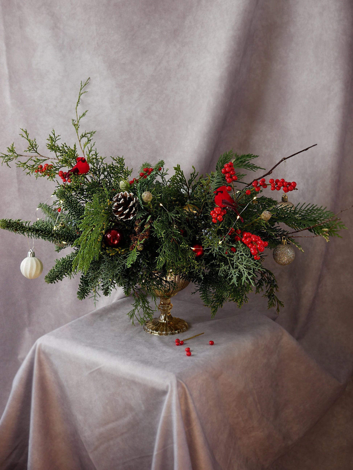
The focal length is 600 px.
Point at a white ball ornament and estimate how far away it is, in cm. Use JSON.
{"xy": [31, 266], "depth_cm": 138.0}
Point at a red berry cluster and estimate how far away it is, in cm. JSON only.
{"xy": [273, 185], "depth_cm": 127.9}
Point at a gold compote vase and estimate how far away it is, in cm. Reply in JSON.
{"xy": [165, 308], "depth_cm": 145.7}
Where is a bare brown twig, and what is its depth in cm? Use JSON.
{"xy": [278, 163], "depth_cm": 139.6}
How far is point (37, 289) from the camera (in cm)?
190.6
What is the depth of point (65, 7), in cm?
173.9
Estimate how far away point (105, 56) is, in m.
1.749
